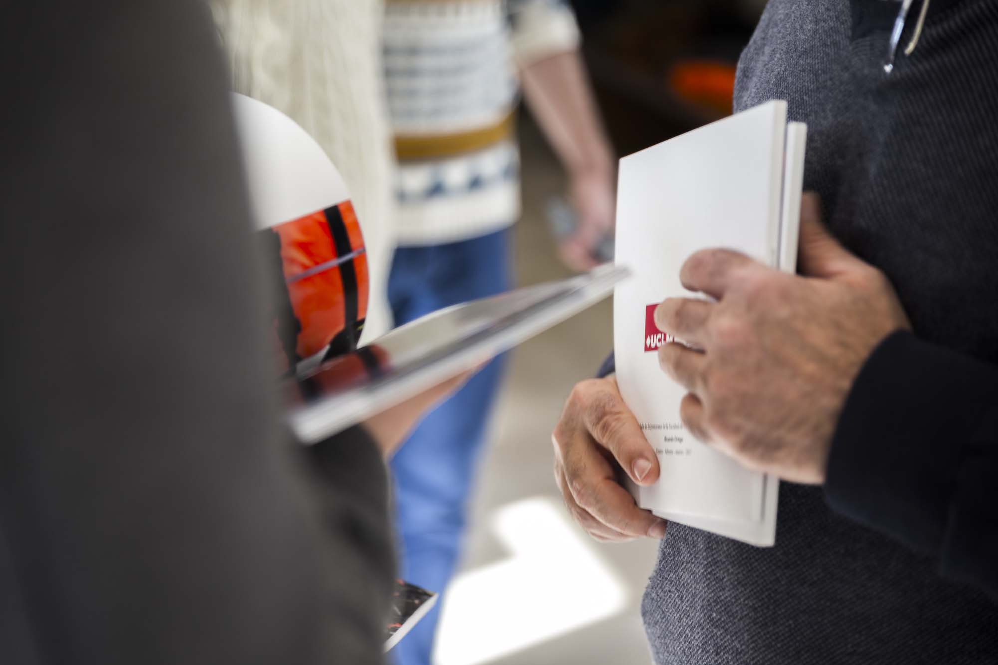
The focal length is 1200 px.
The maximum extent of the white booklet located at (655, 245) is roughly 0.205 metres.
